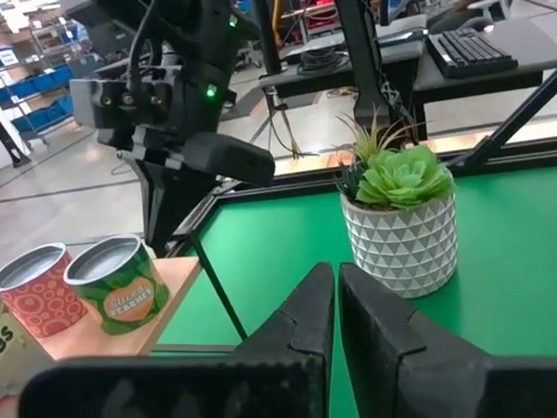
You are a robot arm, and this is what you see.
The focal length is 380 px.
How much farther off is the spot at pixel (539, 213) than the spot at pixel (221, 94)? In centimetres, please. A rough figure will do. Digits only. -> 20
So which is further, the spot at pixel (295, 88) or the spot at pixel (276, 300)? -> spot at pixel (295, 88)
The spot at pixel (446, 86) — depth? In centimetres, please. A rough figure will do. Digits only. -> 93
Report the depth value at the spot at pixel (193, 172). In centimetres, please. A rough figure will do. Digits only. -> 30
